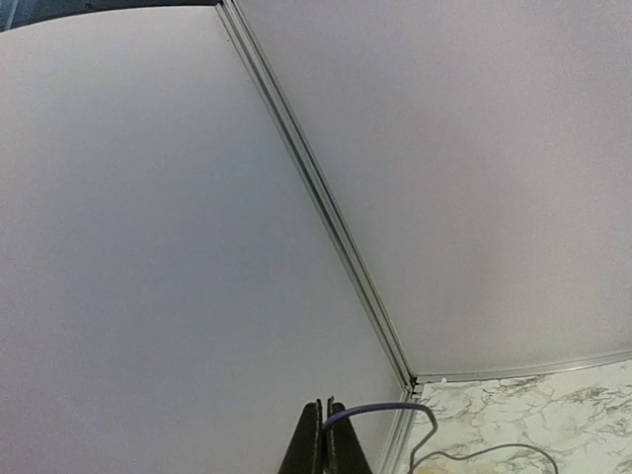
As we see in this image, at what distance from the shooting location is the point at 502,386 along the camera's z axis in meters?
0.625

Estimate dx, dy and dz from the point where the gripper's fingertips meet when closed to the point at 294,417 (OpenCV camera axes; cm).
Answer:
(-4.4, 22.0, 38.2)

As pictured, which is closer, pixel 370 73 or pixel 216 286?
pixel 216 286

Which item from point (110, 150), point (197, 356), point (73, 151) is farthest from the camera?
point (197, 356)

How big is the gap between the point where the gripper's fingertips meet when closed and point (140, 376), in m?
0.297

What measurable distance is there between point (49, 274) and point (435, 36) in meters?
0.567

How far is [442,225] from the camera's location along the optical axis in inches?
22.27

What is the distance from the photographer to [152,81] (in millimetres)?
373

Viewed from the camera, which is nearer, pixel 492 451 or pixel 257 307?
pixel 257 307

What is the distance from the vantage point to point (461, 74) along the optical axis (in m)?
0.424

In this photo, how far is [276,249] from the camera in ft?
1.723

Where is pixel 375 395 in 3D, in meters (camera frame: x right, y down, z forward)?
(0.119, 0.338, 0.684)

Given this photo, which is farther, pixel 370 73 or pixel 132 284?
pixel 370 73

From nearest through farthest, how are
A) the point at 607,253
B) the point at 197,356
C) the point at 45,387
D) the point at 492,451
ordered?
the point at 45,387, the point at 197,356, the point at 607,253, the point at 492,451

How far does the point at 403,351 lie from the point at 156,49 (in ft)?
2.605

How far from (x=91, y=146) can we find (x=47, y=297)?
16.8 centimetres

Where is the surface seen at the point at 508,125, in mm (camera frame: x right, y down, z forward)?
(283, -178, 432)

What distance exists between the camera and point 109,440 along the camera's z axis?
24.8 centimetres

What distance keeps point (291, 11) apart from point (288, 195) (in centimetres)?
32.5

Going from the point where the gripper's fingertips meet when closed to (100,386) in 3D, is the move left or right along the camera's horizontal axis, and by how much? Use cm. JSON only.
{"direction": "left", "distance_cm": 22.1}

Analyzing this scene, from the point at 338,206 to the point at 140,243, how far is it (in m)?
0.390

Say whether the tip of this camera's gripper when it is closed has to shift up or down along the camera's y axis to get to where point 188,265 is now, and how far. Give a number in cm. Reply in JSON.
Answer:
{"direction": "up", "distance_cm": 2.7}

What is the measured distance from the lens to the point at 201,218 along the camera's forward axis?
415mm

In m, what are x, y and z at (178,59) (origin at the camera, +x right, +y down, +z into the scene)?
(-0.214, -0.272, 0.413)

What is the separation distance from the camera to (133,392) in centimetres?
28.8

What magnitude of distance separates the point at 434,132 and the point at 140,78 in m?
0.440

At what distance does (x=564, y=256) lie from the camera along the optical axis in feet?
1.592
